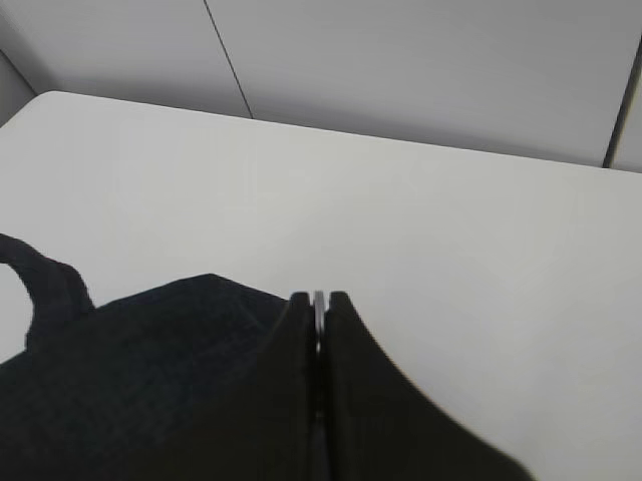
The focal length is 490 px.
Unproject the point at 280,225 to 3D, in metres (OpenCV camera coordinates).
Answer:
(-0.038, 0.003, 0.437)

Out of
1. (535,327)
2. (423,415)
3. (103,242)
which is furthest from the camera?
(103,242)

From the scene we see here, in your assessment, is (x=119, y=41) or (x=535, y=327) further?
(x=119, y=41)

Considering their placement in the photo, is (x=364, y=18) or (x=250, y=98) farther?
(x=250, y=98)

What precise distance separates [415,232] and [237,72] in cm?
26.1

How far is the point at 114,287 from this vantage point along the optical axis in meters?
0.434

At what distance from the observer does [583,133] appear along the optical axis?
0.396 meters

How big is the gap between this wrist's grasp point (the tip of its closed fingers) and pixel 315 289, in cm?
27.0

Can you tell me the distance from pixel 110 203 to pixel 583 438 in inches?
17.60

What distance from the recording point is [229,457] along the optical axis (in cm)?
6.0

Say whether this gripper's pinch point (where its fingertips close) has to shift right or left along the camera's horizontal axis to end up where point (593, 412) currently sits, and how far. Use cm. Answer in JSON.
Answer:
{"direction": "right", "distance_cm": 16.3}

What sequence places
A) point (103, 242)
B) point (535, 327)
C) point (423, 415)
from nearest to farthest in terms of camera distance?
point (423, 415) < point (535, 327) < point (103, 242)

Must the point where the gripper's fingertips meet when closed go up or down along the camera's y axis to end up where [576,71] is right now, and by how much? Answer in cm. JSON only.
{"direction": "up", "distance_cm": 13.4}

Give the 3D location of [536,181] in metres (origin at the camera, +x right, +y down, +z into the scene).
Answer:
(0.176, -0.033, 0.409)

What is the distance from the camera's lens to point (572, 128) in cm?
39.6

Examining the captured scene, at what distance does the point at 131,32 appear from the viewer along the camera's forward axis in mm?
541

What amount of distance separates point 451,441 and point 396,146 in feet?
1.374

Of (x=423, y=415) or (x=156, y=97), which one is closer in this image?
(x=423, y=415)

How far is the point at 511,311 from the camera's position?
1.136ft

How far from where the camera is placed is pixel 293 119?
1.778 feet

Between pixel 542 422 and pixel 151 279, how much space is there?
12.57 inches

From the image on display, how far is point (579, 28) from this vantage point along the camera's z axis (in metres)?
0.330

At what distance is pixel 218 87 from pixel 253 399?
52.1cm

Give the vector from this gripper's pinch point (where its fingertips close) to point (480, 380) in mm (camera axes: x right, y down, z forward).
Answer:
(104, 78, 201)

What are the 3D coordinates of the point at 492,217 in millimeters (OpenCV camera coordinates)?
(135, -3, 396)

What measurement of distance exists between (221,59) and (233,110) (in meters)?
0.075

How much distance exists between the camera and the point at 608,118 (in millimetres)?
376
